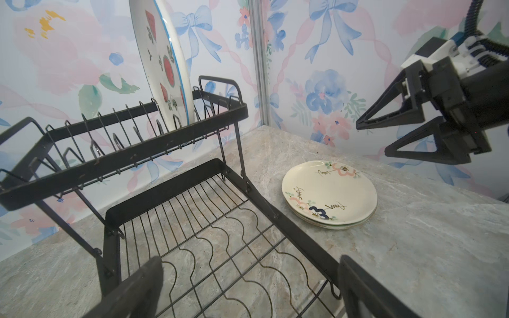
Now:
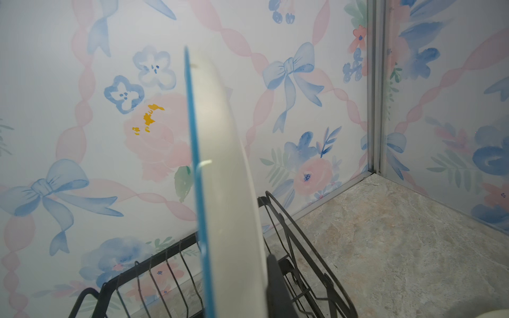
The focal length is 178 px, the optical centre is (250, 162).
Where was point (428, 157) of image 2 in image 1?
[289, 107]
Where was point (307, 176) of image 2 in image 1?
hidden
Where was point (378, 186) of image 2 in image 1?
[264, 130]
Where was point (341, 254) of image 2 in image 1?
[233, 165]
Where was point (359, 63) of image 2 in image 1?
[246, 36]
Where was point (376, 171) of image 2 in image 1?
[266, 124]
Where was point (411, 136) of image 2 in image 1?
[281, 94]
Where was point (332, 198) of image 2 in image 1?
[234, 140]
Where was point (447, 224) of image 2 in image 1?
[295, 142]
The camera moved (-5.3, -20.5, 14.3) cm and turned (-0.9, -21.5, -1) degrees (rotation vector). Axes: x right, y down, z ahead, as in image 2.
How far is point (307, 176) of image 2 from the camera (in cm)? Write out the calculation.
In image 1: hidden, so can't triangulate
Depth ≈ 55.7 cm
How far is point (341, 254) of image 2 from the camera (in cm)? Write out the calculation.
In image 1: (233, 165)
Lens distortion: small, but non-square pixels can throw off triangulation
Depth ≈ 42.6 cm
